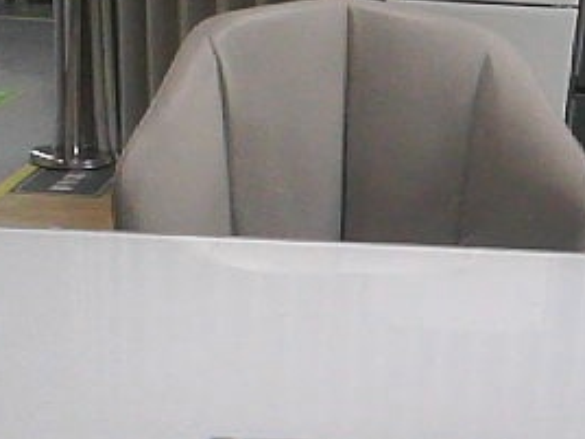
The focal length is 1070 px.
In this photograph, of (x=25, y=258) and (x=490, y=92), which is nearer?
(x=25, y=258)

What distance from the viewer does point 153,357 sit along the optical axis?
0.66 meters

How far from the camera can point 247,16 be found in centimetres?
115.9

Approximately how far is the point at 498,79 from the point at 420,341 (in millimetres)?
495

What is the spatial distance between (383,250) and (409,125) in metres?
0.29

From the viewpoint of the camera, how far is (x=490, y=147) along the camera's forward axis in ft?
3.61

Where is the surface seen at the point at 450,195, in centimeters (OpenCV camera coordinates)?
(16.7, -2.5, 112.4)

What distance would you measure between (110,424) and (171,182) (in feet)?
1.64

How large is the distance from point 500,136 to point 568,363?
46.7 centimetres

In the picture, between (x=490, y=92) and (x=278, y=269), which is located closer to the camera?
(x=278, y=269)

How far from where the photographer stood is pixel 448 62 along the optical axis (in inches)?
44.53

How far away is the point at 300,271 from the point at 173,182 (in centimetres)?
27.5

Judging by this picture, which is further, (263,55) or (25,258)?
(263,55)

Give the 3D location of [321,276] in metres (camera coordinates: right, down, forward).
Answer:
(0.022, 0.043, 0.809)

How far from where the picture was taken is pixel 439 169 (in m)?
1.13

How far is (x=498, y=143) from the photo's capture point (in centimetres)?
109.4

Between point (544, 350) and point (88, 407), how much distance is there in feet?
0.95

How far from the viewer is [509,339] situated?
2.295 feet

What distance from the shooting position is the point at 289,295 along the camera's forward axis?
30.19 inches

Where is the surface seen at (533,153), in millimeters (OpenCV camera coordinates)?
(244, -66, 1072)

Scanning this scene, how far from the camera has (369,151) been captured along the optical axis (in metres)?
1.15
